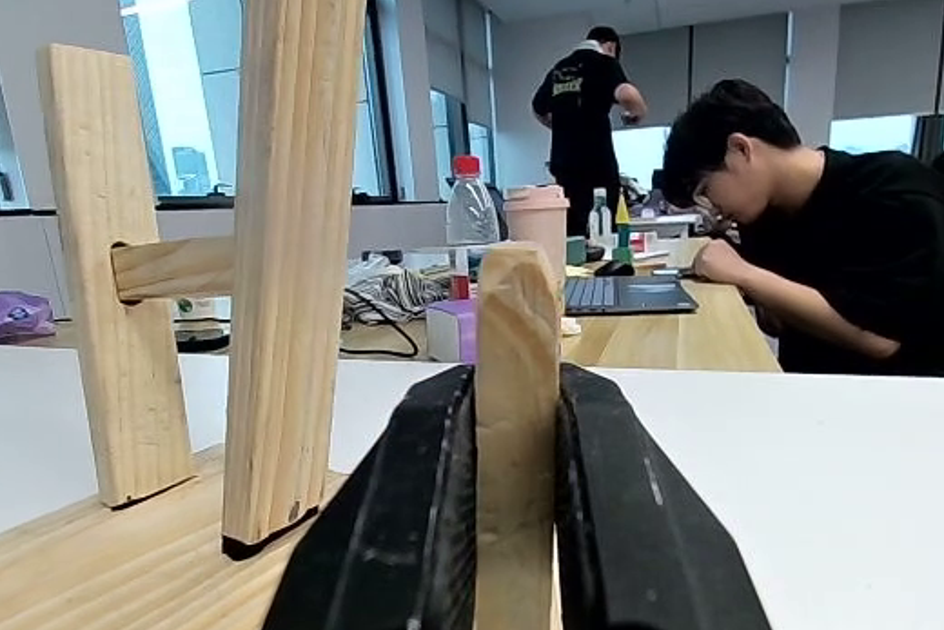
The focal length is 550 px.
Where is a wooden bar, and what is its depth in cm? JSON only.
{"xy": [127, 358], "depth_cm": 25.2}
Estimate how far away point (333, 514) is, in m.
0.063
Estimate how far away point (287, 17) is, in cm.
16.1
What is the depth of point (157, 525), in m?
0.240
